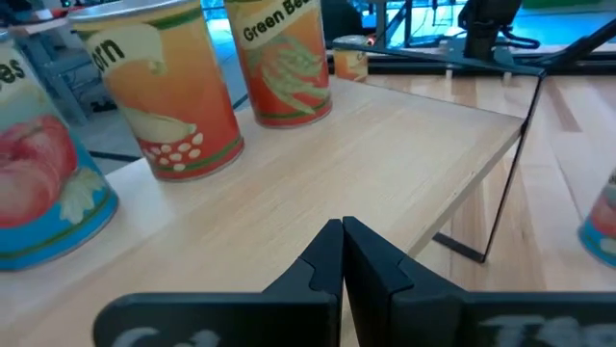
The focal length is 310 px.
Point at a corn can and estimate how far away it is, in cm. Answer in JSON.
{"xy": [144, 35], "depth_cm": 15.0}
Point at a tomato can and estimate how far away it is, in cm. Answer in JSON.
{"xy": [59, 198], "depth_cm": 15.3}
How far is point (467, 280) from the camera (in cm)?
28.4
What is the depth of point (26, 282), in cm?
15.3
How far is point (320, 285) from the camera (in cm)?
6.1
